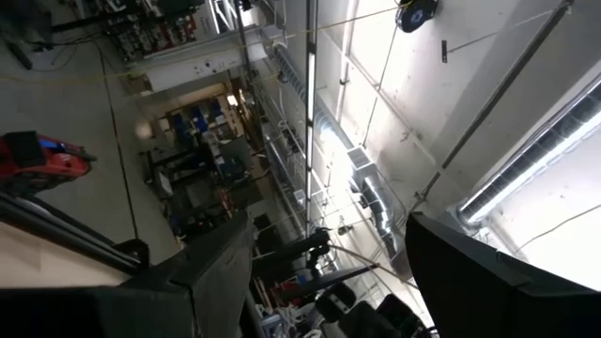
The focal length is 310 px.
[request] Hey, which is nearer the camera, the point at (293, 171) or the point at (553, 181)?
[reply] The point at (553, 181)
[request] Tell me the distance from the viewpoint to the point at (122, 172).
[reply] 3.43 meters
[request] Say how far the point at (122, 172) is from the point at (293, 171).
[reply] 2.70 meters
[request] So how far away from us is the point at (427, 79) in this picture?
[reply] 2.97 meters
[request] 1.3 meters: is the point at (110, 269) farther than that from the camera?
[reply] Nope
